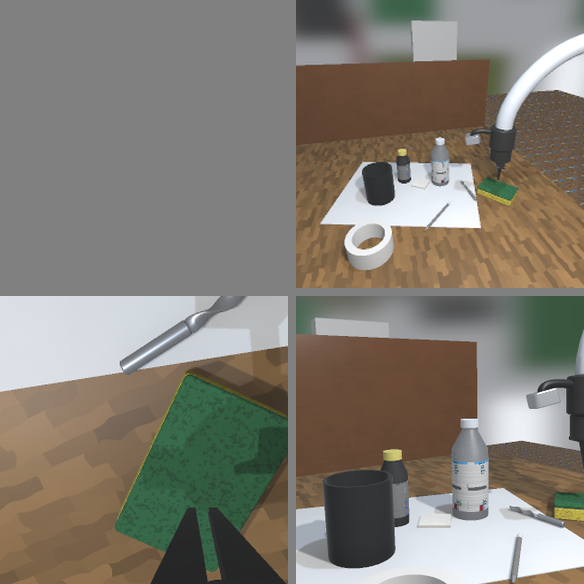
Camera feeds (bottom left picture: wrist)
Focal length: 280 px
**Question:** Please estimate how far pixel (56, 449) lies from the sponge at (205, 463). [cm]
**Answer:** 10.7cm.

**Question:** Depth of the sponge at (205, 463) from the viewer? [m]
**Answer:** 0.173m.

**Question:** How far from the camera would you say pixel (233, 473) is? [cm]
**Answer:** 17.3cm.

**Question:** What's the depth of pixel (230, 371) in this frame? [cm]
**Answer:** 17.7cm.

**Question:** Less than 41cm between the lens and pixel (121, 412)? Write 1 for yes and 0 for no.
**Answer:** 1

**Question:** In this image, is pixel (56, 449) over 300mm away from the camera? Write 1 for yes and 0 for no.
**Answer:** 0

